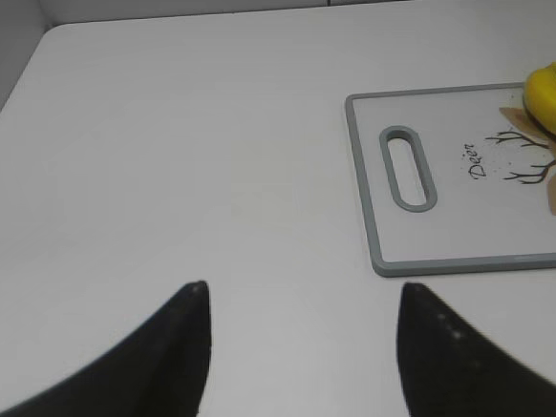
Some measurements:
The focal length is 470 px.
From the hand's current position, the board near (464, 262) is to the right.
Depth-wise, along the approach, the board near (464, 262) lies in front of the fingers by 23 cm.
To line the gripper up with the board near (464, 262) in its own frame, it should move 13 cm to the right and 11 cm down.
